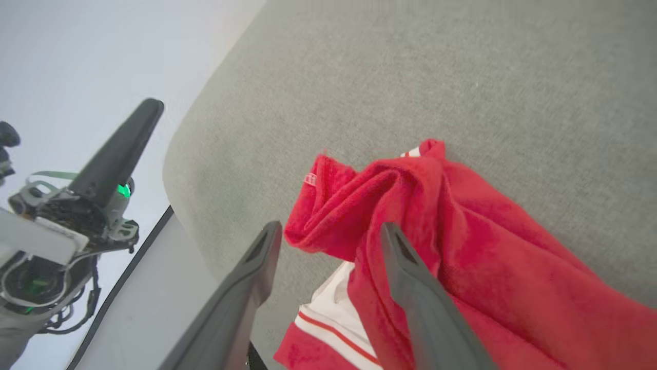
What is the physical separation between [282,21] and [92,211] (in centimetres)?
34.5

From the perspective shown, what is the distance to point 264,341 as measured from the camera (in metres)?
0.234

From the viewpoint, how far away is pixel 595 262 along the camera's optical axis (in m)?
0.128

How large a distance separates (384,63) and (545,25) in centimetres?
12.4

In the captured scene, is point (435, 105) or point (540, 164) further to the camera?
point (435, 105)

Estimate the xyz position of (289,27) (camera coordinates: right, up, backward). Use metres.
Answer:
(-0.053, 0.220, -0.356)

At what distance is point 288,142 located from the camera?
274 mm

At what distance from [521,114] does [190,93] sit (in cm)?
83.9

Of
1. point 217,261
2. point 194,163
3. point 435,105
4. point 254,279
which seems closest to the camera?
point 254,279

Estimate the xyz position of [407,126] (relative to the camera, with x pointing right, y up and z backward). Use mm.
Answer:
(66, 46, -206)

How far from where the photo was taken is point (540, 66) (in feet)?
0.568

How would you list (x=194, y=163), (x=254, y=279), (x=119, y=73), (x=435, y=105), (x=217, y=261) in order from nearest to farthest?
(x=254, y=279)
(x=435, y=105)
(x=217, y=261)
(x=194, y=163)
(x=119, y=73)

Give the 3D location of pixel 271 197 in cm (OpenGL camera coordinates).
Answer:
(-5.8, -1.5, -26.6)

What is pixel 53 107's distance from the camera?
1.904 ft

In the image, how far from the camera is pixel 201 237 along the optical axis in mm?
329

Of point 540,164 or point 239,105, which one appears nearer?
point 540,164

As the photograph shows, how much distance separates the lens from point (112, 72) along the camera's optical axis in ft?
2.062

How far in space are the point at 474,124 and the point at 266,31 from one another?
1.126ft

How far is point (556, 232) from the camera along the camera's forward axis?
0.459ft

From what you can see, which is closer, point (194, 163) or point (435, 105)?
point (435, 105)

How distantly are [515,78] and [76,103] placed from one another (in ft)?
2.933

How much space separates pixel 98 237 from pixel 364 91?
244mm

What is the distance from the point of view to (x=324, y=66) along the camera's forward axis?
0.931 feet
